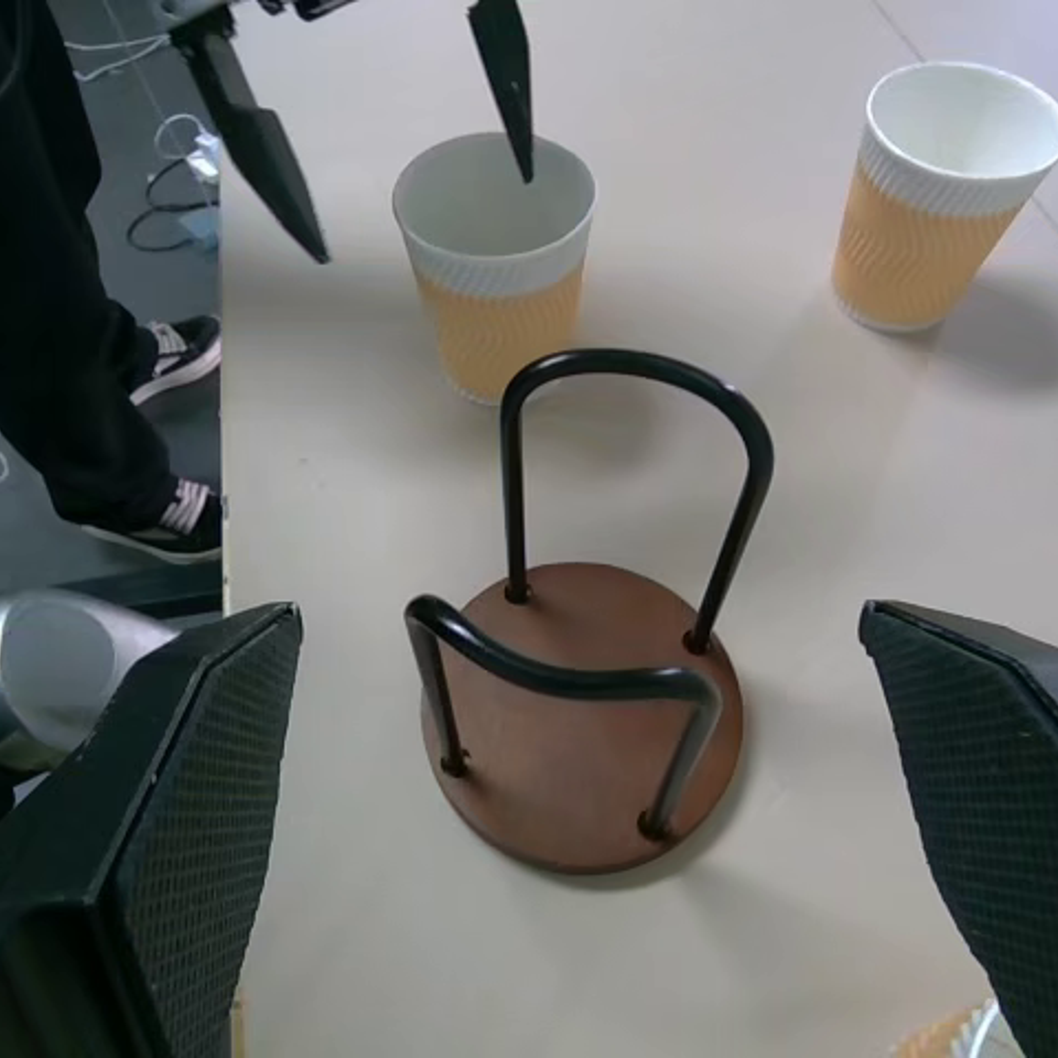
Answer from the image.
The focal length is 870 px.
The paper cup at 962,137 is how far from the camera? Give it in mm. 348
Set the gripper width for the paper cup at 962,137: how wide is it? Give it in mm. 64
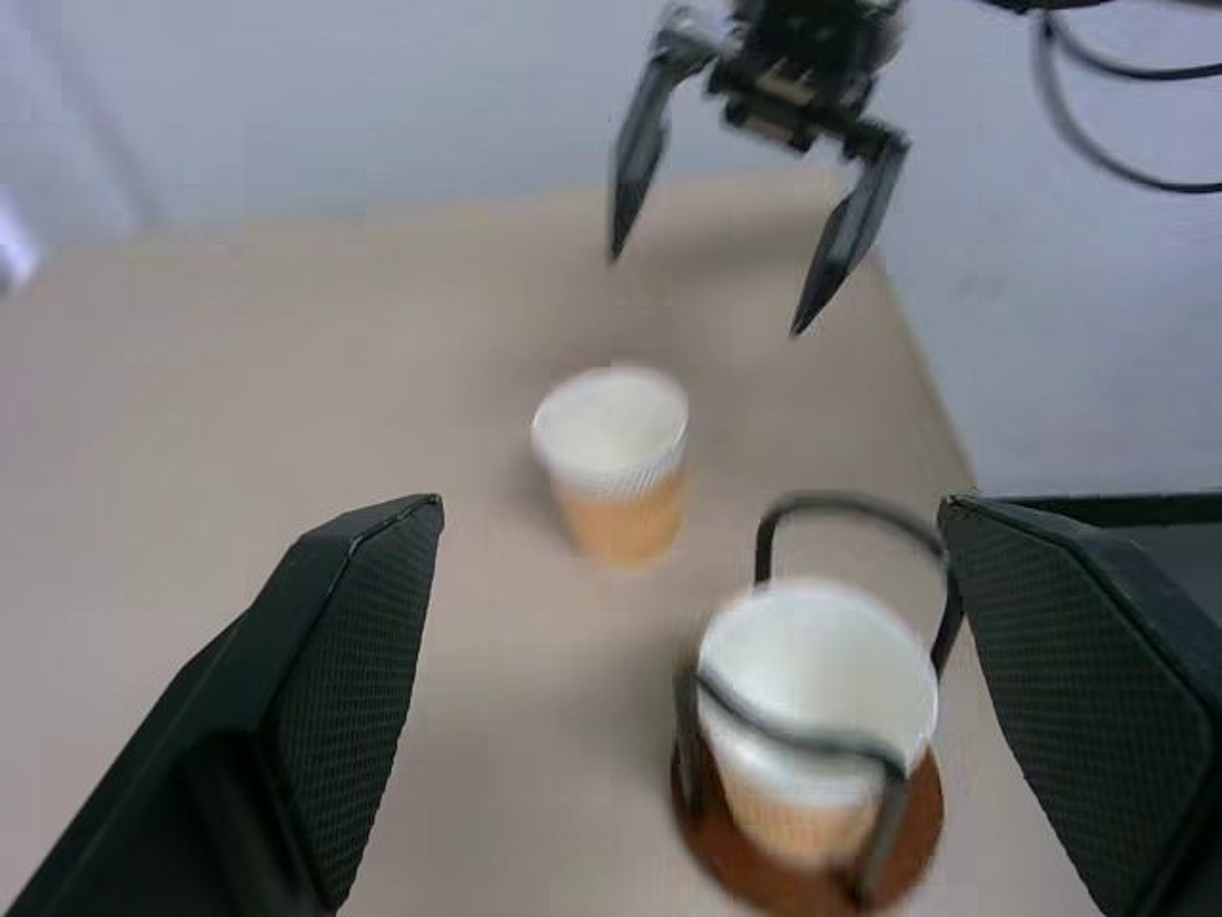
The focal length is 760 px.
The paper cup at 608,430 is how far from the camera? Give it in mm. 383
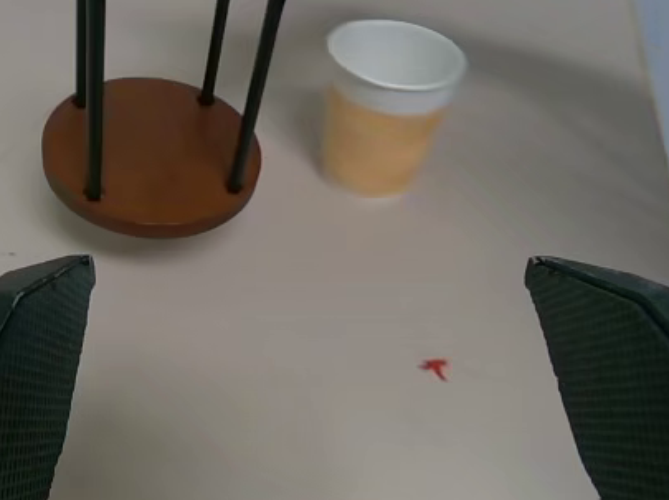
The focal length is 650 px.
The paper cup is how far from the camera? Give it in mm. 364
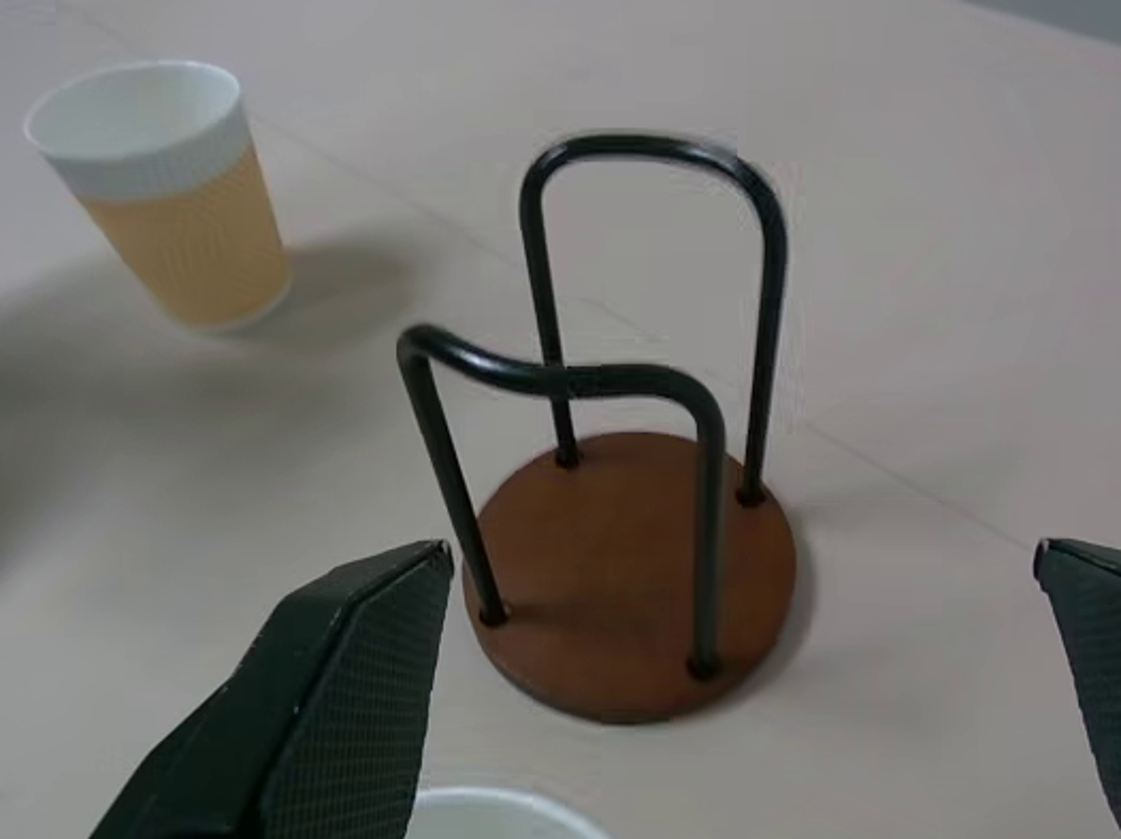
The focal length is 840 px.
The paper cup at 203,182 is how far from the camera? Give it in mm. 307
